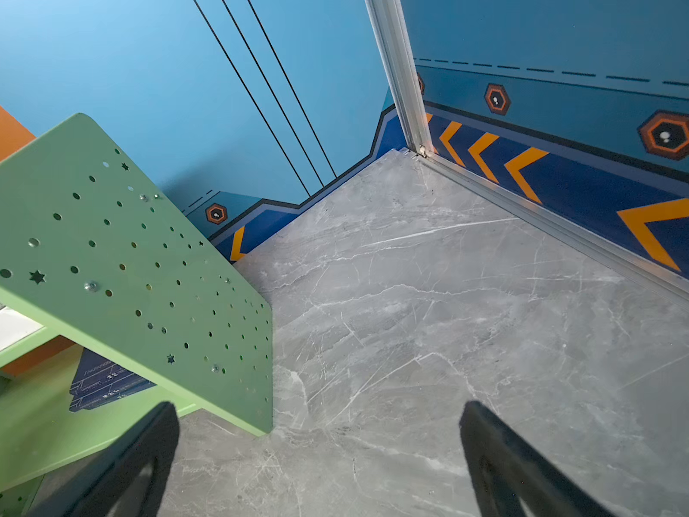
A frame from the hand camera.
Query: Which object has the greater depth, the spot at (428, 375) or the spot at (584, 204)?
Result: The spot at (584, 204).
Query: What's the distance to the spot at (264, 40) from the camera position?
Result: Roughly 47.4 cm.
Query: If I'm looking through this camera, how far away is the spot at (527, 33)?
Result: Roughly 34.1 cm.
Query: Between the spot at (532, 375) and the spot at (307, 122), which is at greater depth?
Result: The spot at (307, 122).
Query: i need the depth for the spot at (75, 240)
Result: Roughly 21.3 cm.
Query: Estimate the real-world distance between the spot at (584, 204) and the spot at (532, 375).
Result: Roughly 23.9 cm.
